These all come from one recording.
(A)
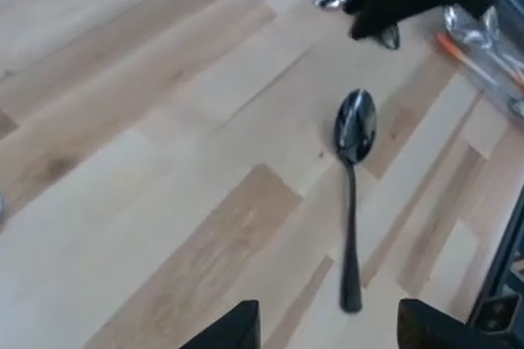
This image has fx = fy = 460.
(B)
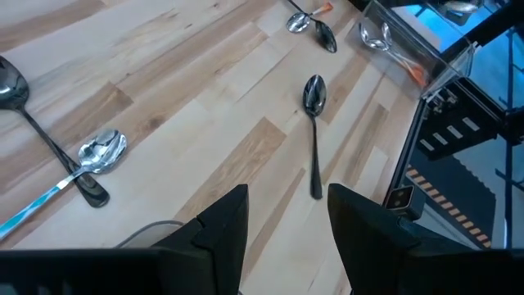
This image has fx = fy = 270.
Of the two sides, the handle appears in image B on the left.
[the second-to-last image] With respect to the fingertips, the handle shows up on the right side of the frame.
